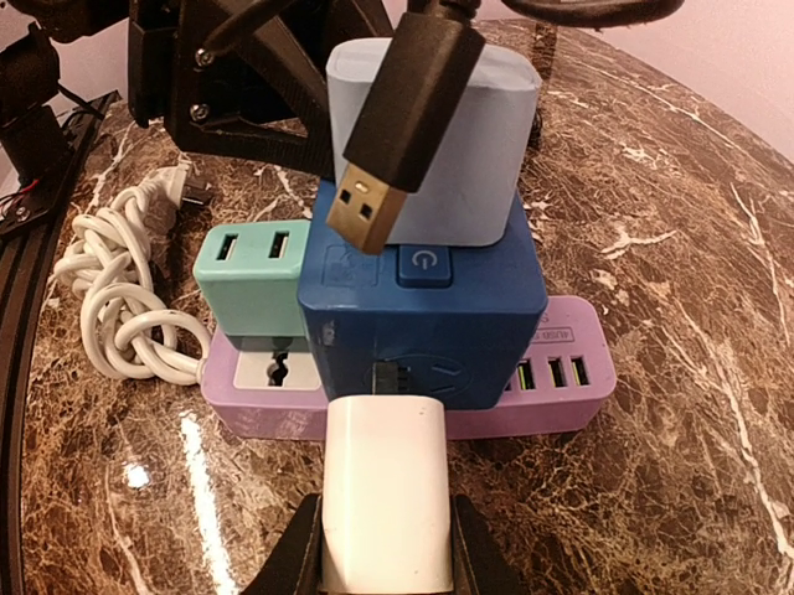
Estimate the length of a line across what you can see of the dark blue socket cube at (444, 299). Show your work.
Real size ≈ 5.5 cm
Opposite edges: (300, 288), (543, 308)
Size in pixels = √((543 - 300)² + (308 - 288)²) = 244 px
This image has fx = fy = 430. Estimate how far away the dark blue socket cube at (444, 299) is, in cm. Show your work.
Distance from the camera = focal length · real size / size in pixels = 430 · 5.5 / 244 = 9.7 cm
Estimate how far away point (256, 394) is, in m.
0.145
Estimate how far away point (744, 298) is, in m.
0.197
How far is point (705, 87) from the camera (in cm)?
40.6
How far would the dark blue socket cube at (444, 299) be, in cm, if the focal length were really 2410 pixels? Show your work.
Distance from the camera = focal length · real size / size in pixels = 2410 · 5.5 / 244 = 54.3 cm
